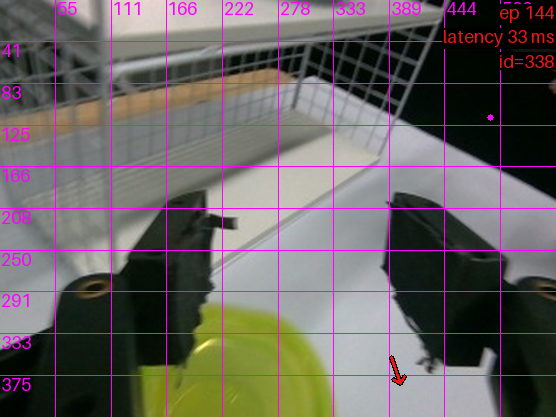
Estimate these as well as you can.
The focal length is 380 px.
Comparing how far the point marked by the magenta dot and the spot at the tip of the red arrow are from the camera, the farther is the point marked by the magenta dot.
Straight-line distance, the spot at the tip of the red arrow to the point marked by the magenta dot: 100.3 centimetres.
